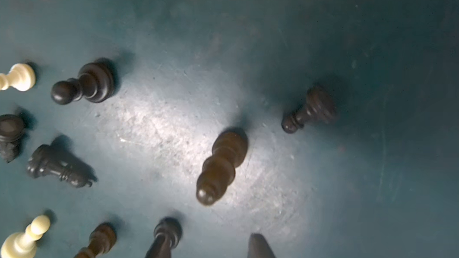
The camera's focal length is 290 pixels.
Poking the small brown pawn near (227, 156) so it drifts toward the cream-white pawn near (17, 251): right or left side, as the camera sees it? Right.
After rotating the image a quarter turn to the right, would the dark pawn near (320, 108) sit above or below the small brown pawn near (227, 156)? Below.
Would the cream-white pawn near (17, 251) sit on the right once the photo is rotated through 180 degrees? Yes.
Consider two claims. First: the cream-white pawn near (17, 251) is farther from the lens than the dark pawn near (320, 108). Second: the dark pawn near (320, 108) is farther from the lens than the cream-white pawn near (17, 251). Which one is wrong, the first claim or the second claim? The second claim.
If the dark pawn near (320, 108) slid straight away from the gripper, which way would it move across this image, left or right? Right.
